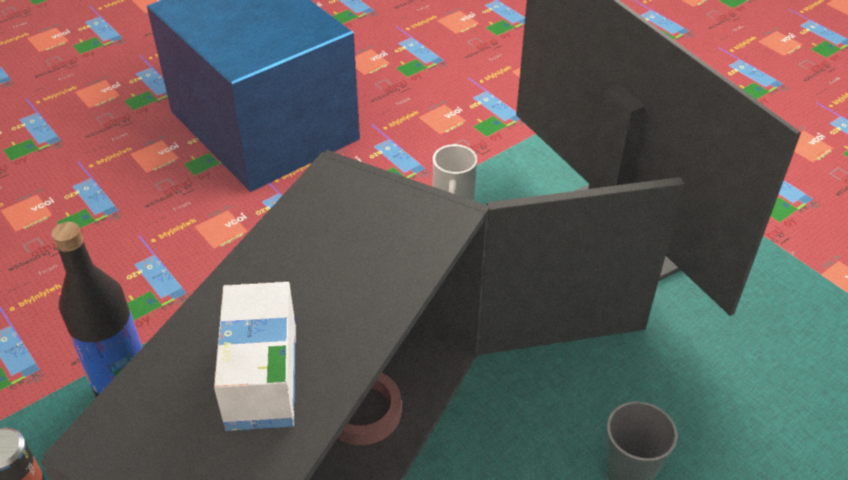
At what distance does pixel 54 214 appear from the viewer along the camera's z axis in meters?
2.510

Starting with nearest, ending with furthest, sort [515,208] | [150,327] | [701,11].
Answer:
[515,208] < [150,327] < [701,11]

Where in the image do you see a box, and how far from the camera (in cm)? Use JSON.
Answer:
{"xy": [256, 357], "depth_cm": 86.5}

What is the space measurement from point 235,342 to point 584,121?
0.715 m

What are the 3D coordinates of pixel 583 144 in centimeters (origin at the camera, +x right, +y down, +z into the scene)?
(24.1, -14.4, 141.9)

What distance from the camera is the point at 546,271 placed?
1.206 m

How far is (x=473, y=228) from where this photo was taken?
108.5cm

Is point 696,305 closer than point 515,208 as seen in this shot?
No

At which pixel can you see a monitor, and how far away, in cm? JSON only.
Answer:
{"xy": [656, 129], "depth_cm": 125.2}

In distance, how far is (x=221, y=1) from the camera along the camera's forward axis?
257.1 cm

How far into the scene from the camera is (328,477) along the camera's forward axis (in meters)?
1.160

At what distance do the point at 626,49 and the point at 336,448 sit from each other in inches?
25.28

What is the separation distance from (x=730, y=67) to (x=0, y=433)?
253.9 cm

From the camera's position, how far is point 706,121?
1.160 m

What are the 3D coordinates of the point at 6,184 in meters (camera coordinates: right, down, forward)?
(-1.150, -0.153, 2.593)

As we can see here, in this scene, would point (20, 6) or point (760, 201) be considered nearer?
point (760, 201)

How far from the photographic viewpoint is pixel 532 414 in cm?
124.0

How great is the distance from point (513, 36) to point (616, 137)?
1900 mm

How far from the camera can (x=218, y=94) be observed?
7.941 feet
